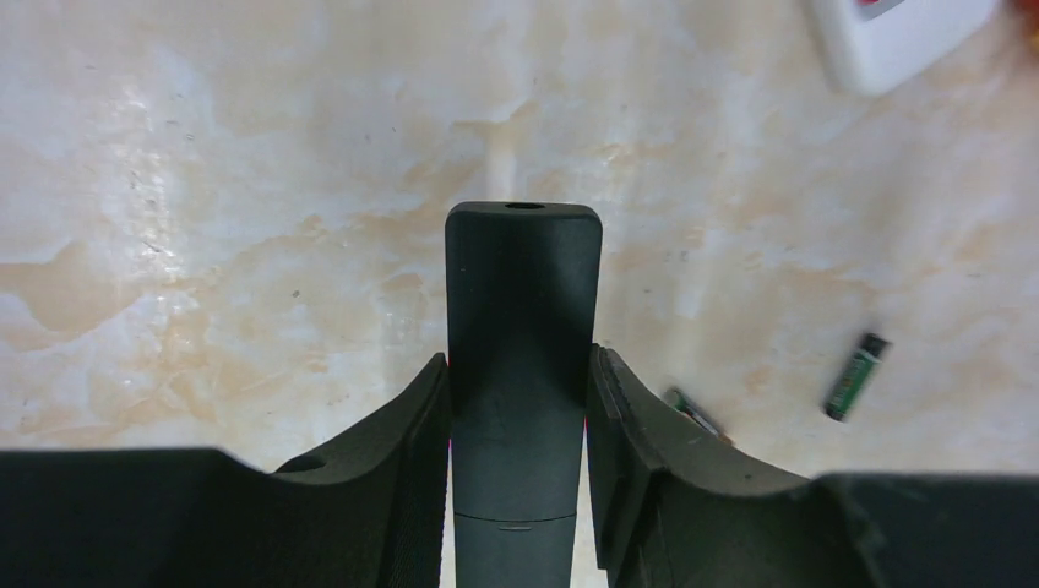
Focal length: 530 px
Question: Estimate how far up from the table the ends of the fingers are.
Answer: 5.2 cm

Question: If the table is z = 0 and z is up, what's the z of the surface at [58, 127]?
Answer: 0.0 cm

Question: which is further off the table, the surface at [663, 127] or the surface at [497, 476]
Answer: The surface at [497, 476]

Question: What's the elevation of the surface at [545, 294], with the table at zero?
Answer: 6.3 cm

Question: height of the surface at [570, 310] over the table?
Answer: 6.4 cm

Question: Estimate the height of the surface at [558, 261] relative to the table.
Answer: 6.3 cm

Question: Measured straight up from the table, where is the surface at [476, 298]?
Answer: 5.9 cm

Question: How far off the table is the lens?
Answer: 18.1 cm

